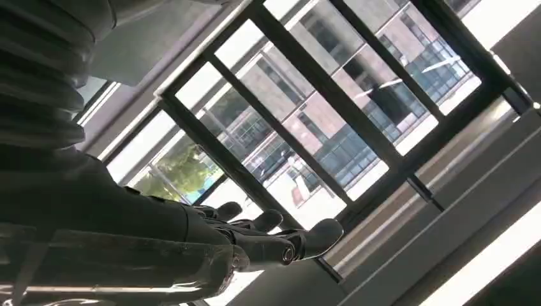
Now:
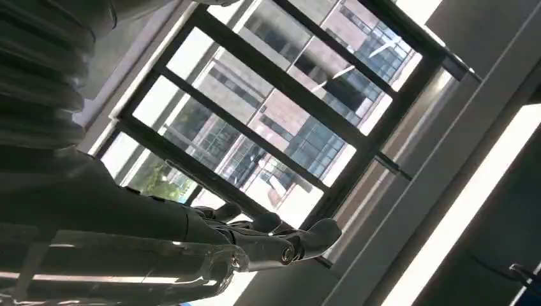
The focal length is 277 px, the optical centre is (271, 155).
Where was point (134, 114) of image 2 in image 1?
[176, 95]
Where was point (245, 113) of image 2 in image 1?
[284, 108]
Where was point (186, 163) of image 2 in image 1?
[215, 149]
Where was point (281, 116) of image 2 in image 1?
[319, 117]
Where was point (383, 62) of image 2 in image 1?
[436, 78]
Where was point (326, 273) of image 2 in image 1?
[334, 286]
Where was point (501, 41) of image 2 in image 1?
out of view
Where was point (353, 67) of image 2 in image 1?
[400, 80]
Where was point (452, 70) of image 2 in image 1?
[512, 101]
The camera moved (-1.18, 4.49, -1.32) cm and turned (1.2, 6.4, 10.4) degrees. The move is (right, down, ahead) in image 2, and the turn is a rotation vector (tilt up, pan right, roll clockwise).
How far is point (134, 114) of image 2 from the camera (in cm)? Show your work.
In image 1: (176, 95)
Lens distortion: small
With the camera's turn undone = (176, 95) rotated by (-1.2, -6.4, -10.4) degrees = (131, 120)
Disparity in y = 120 - 114 = 6 px, too small to triangulate
Depth by eye ~ 246.8 cm
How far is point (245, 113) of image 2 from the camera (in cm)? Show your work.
In image 1: (284, 108)
Lens distortion: small
With the camera's turn undone = (284, 108) rotated by (-1.2, -6.4, -10.4) degrees = (245, 115)
Disparity in y = 115 - 113 = 2 px, too small to triangulate
Depth by eye ~ 258.3 cm
